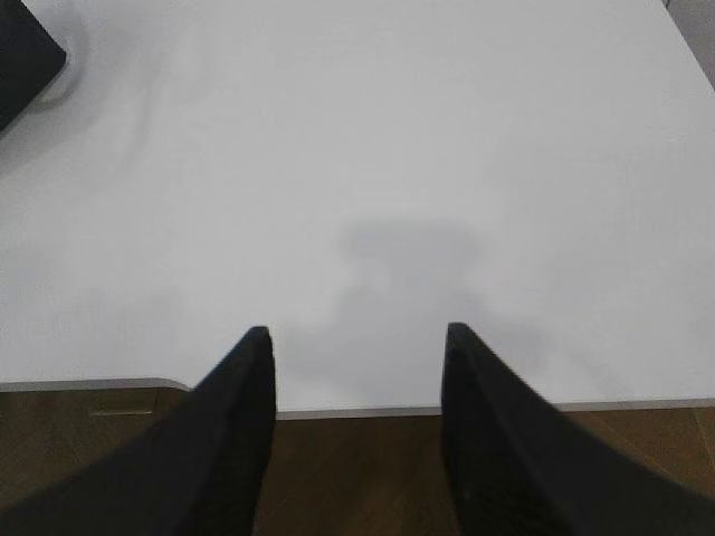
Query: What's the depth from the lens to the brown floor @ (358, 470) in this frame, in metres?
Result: 1.116 metres
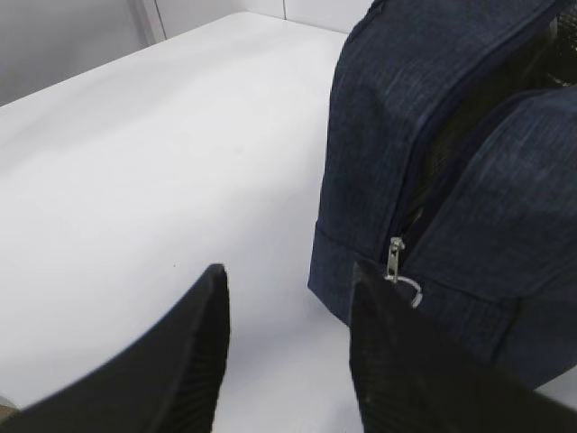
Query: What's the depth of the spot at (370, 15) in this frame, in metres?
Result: 0.196 metres
